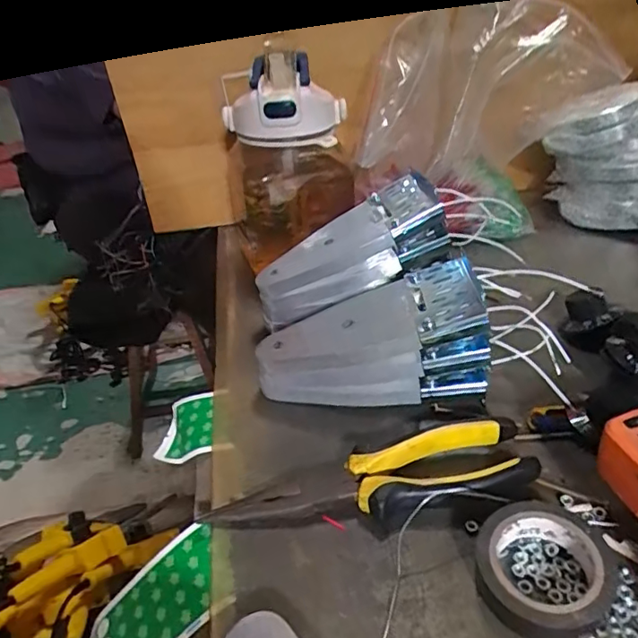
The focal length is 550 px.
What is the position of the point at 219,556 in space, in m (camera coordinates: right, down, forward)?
(-0.054, 0.130, 0.302)

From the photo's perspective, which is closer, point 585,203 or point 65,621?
point 585,203

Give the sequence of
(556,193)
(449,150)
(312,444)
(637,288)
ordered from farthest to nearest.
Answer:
(556,193) > (449,150) > (637,288) > (312,444)

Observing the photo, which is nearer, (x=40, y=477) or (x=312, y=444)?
(x=312, y=444)

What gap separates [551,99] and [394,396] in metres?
0.394

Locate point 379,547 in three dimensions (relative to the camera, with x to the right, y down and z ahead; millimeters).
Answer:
(33, 124, 299)

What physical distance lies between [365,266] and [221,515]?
220mm

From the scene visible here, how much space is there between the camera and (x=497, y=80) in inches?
20.62

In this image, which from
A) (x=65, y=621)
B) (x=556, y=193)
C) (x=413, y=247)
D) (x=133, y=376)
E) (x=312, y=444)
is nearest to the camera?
(x=312, y=444)

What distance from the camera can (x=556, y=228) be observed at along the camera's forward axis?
61.7cm

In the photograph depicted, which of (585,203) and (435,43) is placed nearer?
(435,43)

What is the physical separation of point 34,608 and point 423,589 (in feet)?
2.720

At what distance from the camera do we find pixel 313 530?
314 mm

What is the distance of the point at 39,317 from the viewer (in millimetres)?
1821

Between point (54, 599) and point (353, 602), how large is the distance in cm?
79.9

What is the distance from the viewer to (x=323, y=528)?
1.031 ft

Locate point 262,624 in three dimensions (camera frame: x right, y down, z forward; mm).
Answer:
(-26, 140, 253)

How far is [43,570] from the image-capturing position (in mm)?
851

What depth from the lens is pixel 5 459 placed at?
4.652 feet

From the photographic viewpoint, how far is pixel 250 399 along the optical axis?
40.9 cm

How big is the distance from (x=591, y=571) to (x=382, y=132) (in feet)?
1.268

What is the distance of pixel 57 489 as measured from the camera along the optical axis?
54.13 inches

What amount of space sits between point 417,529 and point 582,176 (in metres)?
0.461
